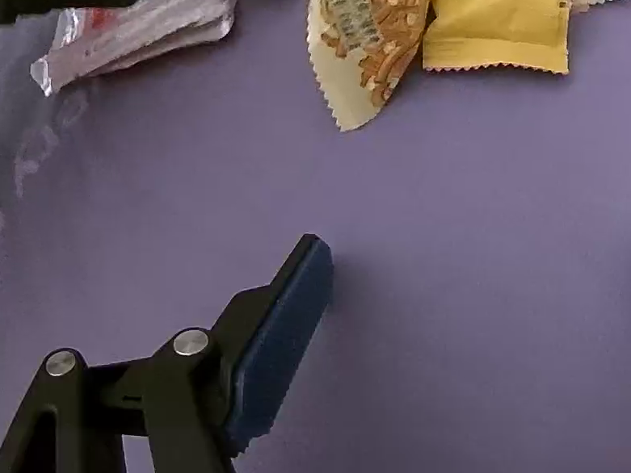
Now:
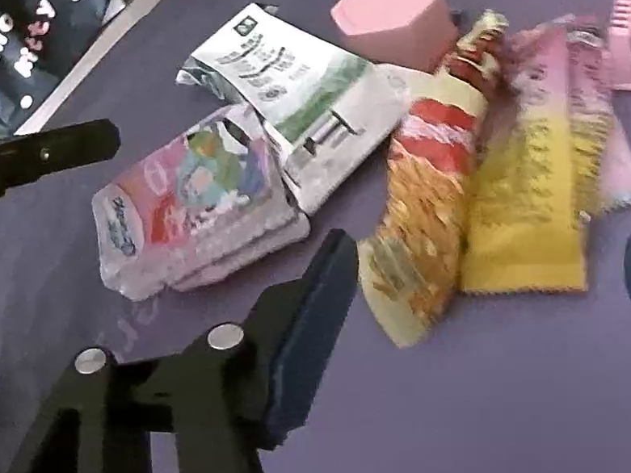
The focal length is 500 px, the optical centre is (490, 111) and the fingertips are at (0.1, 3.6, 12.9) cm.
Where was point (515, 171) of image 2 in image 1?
out of view
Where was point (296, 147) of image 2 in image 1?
out of view
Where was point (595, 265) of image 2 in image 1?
[577, 58]
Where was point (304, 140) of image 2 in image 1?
out of view
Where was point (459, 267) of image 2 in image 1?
[422, 36]
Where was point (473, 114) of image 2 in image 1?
out of view
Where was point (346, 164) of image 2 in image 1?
out of view
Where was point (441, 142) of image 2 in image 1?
out of view
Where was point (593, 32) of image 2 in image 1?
out of view
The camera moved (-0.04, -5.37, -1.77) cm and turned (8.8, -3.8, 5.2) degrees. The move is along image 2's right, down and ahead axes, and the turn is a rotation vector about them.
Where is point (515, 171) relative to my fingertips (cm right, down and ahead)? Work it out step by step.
Match in image 1: out of view, so can't triangulate
Estimated depth: about 18.6 cm
Right of the camera = (x - centre x) * depth / focal length = (515 - 490) * 18.6 / 500 = 0.9 cm
Down from the camera = (y - centre y) * depth / focal length = (171 - 111) * 18.6 / 500 = 2.2 cm
From the fingertips = (right, down, depth) - fingertips = (0.9, 2.2, 18.6) - (0.1, 3.6, 12.9) = (0.8, -1.4, 5.7) cm
Would closing now pinch that exact spot? no
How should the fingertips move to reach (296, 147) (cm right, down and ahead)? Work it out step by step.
Match in image 1: out of view, so can't triangulate
Estimated depth: about 20.4 cm
Right of the camera: about -8.4 cm
Down from the camera: about 1.5 cm
From the fingertips = (right, down, depth) - fingertips = (-8.4, 1.5, 20.4) - (0.1, 3.6, 12.9) = (-8.5, -2.1, 7.5) cm
Would closing now pinch that exact spot? no
